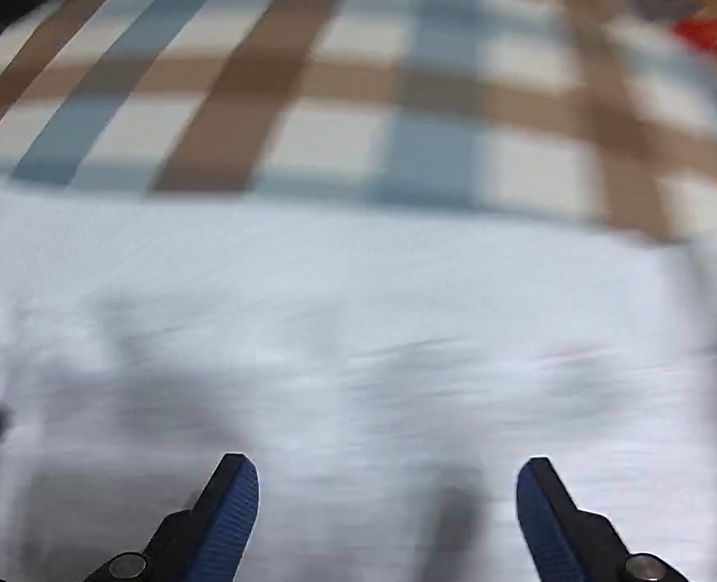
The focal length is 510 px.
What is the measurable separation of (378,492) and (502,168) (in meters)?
0.200

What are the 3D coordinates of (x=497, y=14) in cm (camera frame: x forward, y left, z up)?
(40.0, -12.0, 25.3)

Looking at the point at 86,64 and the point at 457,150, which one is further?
the point at 86,64

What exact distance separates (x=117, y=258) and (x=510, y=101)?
0.269 metres

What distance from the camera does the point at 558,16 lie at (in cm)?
40.9

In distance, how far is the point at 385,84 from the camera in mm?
334

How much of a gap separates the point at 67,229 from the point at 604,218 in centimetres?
30.9

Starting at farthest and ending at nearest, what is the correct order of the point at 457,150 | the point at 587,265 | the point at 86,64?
1. the point at 86,64
2. the point at 457,150
3. the point at 587,265

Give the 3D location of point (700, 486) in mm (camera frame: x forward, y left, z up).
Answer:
(175, -151, -84)

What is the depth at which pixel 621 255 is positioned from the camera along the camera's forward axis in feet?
0.800

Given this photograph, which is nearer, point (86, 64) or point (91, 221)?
point (91, 221)

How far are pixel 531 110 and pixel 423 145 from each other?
9.0cm

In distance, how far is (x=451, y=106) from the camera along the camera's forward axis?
12.60 inches

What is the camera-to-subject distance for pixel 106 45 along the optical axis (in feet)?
1.267

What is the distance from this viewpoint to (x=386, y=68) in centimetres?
34.5

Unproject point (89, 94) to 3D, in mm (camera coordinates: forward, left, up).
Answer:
(344, 215, 159)

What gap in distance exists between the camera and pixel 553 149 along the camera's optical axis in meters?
0.301

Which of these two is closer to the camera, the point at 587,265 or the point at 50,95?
the point at 587,265

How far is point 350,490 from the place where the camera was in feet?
0.604

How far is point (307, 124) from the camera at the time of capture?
31.2 cm

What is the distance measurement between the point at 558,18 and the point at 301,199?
329mm

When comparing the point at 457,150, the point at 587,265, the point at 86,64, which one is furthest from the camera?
the point at 86,64

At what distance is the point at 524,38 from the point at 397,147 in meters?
0.191
